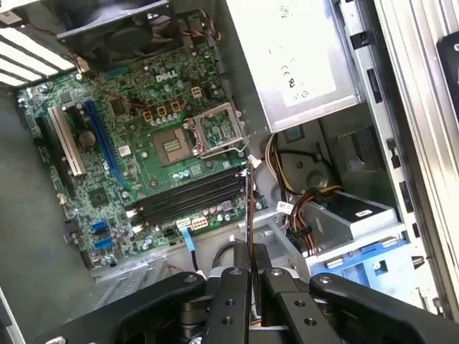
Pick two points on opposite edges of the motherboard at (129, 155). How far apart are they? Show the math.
Actual span ≈ 25.1 cm
Opposite edges: (53, 183), (239, 116)
Apparent span = √((239 − 53)² + (183 − 116)²) = 198 px
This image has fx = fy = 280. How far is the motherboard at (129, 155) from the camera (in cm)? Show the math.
Distance from the camera = focal length × actual span / apparent span = 280 × 25.1 / 198 = 35.5 cm
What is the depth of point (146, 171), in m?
0.364
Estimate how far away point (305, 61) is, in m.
0.222
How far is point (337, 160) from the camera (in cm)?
36.8
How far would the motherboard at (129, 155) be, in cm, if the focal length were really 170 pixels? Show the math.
Distance from the camera = focal length × actual span / apparent span = 170 × 25.1 / 198 = 21.6 cm
